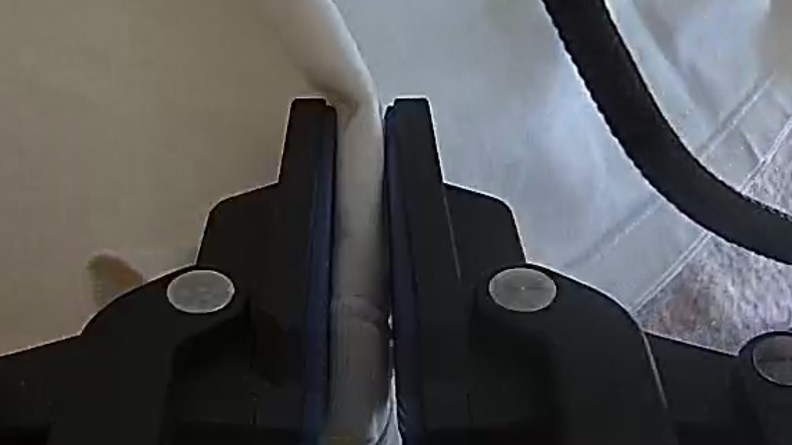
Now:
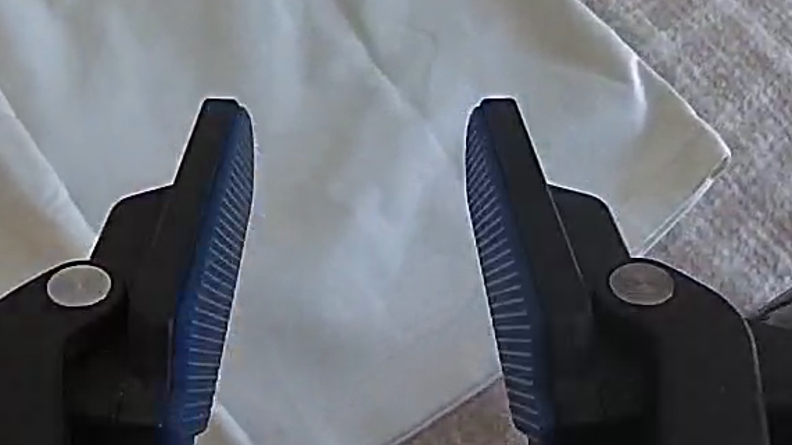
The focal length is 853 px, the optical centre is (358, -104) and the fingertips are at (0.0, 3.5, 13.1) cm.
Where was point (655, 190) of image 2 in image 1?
[790, 70]
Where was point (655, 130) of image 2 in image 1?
[778, 14]
